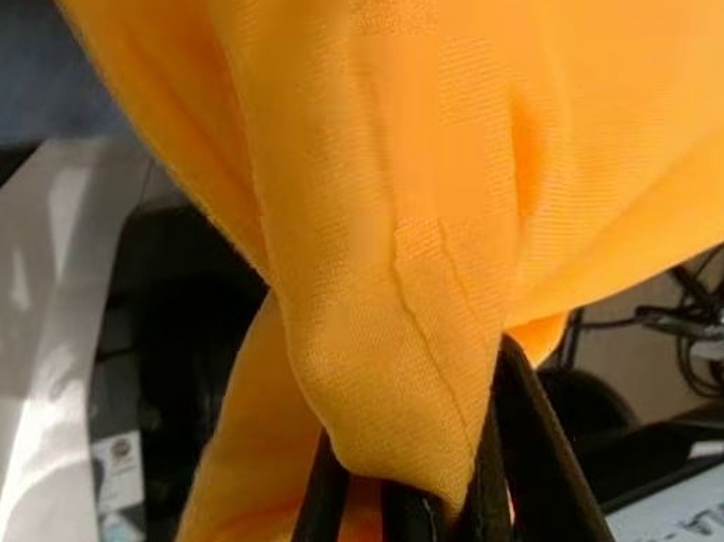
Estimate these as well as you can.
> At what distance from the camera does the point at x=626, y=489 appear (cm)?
Close to 39.4 centimetres.
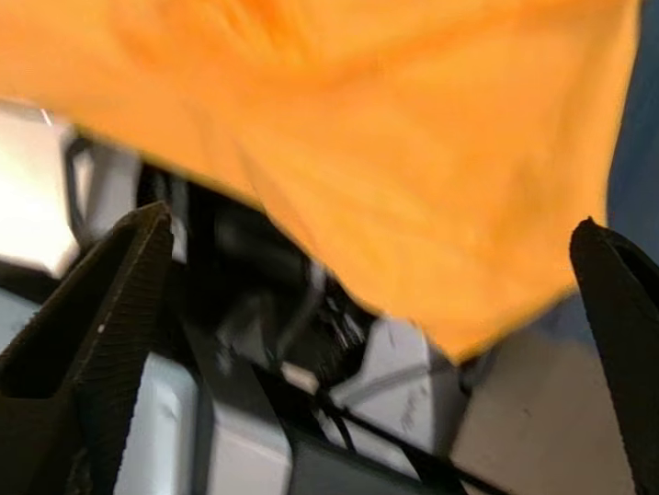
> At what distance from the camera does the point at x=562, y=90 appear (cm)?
Close to 16.6 centimetres.
